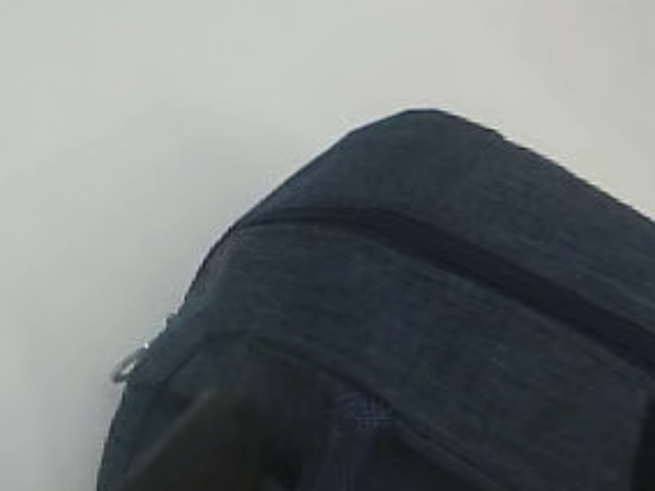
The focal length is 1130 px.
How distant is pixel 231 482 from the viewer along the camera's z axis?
108mm

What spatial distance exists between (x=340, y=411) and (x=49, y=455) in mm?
182

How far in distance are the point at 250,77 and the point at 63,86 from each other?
85 mm

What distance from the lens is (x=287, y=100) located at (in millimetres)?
541

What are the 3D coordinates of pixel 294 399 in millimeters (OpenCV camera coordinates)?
(-8, 39, 296)

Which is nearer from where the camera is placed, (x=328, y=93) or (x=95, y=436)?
(x=95, y=436)

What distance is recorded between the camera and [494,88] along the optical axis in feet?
1.896

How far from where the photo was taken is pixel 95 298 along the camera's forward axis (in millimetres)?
469

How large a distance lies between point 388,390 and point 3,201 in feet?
0.804

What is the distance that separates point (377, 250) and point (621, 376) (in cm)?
7.4

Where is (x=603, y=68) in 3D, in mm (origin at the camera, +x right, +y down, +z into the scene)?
(151, -97, 606)

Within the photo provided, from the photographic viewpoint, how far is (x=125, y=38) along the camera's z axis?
0.534m

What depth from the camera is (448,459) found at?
0.940 feet

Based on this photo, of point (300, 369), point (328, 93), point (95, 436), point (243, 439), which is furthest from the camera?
point (328, 93)

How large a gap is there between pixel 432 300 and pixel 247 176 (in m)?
0.224

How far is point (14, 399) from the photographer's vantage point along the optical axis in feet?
1.451

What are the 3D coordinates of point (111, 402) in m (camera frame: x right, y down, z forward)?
(-0.082, 0.060, 0.451)

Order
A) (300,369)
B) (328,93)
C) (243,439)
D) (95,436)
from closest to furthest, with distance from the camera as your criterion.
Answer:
1. (243,439)
2. (300,369)
3. (95,436)
4. (328,93)

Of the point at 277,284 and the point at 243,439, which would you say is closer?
the point at 243,439

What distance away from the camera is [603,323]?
12.06 inches

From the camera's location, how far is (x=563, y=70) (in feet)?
1.960

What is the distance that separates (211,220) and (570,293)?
22.4cm

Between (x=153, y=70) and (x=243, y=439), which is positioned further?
(x=153, y=70)
